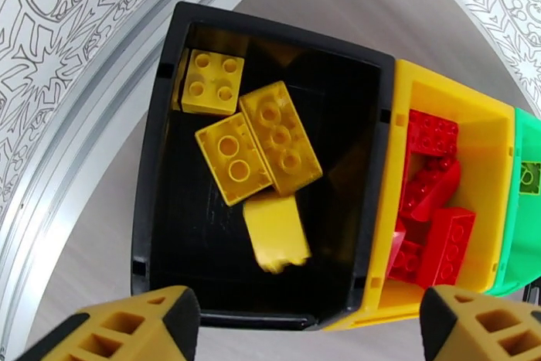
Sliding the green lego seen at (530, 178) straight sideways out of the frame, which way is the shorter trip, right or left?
Right.

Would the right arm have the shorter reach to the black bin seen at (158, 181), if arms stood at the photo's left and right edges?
No.

